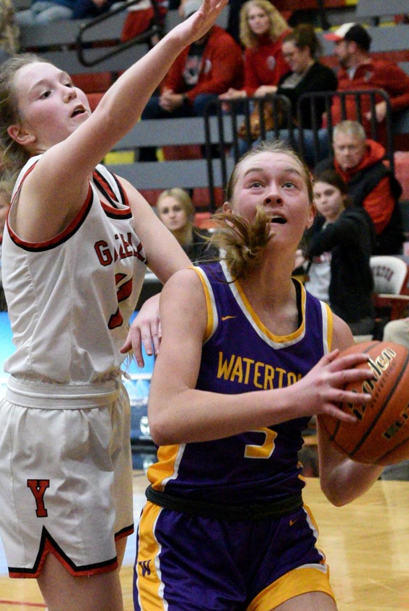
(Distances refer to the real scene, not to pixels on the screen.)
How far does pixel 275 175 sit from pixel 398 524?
4.95m

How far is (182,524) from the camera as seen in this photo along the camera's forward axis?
403cm

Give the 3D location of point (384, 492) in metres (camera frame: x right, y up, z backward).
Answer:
(0.94, -0.98, -10.20)

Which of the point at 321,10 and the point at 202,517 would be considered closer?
the point at 202,517

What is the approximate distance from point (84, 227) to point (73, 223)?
1.5 inches

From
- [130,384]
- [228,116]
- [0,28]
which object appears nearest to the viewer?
[130,384]

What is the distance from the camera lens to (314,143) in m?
15.5

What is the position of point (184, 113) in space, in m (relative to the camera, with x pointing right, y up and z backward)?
(-0.19, 1.83, -18.63)

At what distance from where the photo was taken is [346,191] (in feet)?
42.1

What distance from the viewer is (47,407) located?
169 inches

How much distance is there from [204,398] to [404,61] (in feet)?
47.3

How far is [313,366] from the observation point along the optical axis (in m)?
4.04

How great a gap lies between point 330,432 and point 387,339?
26.4 ft

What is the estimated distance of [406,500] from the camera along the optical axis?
977 cm

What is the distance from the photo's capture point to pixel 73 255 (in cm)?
420

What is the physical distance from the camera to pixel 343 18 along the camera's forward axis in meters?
19.4

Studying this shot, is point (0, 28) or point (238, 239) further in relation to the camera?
point (0, 28)

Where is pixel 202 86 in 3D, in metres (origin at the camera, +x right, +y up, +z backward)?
(-0.02, 2.00, -17.81)

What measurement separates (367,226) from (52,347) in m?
8.35

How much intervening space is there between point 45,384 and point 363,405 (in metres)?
0.84

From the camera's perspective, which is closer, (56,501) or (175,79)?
(56,501)

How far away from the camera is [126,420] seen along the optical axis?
14.9 ft

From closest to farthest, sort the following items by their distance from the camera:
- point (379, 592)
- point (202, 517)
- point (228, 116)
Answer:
point (202, 517)
point (379, 592)
point (228, 116)
